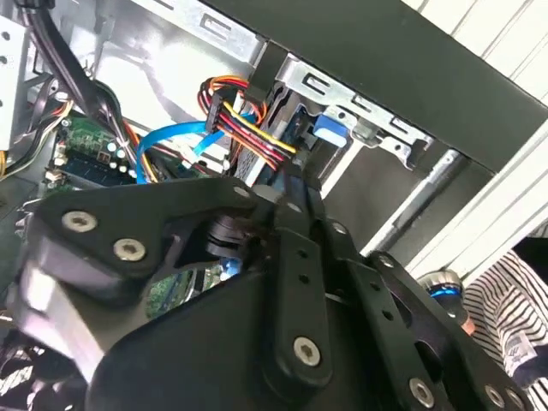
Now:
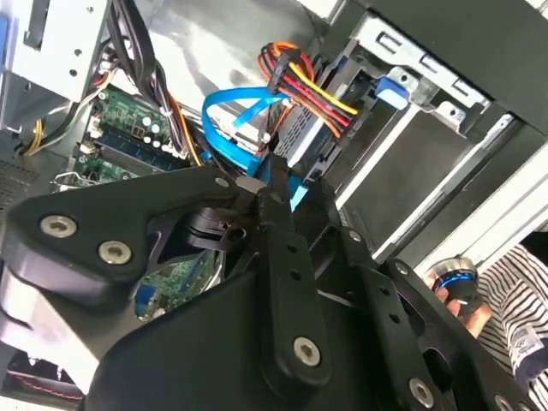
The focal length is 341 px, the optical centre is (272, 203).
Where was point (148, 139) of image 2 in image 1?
[114, 165]
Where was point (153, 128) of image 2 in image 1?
[119, 154]
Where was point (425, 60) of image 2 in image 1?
[357, 100]
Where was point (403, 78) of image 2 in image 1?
[341, 115]
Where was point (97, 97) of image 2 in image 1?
[59, 124]
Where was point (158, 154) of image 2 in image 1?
[124, 179]
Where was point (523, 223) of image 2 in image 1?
[511, 233]
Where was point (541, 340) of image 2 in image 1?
[534, 348]
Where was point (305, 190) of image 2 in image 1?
hidden
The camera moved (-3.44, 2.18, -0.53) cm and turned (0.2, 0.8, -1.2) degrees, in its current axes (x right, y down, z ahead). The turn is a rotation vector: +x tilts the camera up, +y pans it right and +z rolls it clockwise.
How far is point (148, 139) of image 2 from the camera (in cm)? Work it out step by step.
Match in image 1: (114, 165)
Lens distortion: small
With the camera's turn undone = (114, 165) rotated by (-0.2, -0.8, 1.2) degrees = (109, 163)
Disparity in x = 109 − 148 = -39 px
Pixels from centre = 109 − 272 = -163 px
Depth = (focal length × move right − pixels from centre × move ahead) ÷ disparity = (341 × (-3.44) − (-163) × (-0.53)) ÷ (-39) = (-1173.04 − 86.39) ÷ (-39) = -1259.43 ÷ (-39) = 32.3 cm
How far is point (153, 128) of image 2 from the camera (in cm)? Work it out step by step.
Match in image 1: (119, 154)
Lens distortion: small
With the camera's turn undone = (119, 154) rotated by (-0.2, -0.8, 1.2) degrees = (114, 152)
Disparity in x = 114 − 153 = -39 px
Pixels from centre = 114 − 272 = -158 px
Depth = (focal length × move right − pixels from centre × move ahead) ÷ disparity = (341 × (-3.44) − (-158) × (-0.53)) ÷ (-39) = (-1173.04 − 83.74) ÷ (-39) = -1256.78 ÷ (-39) = 32.2 cm
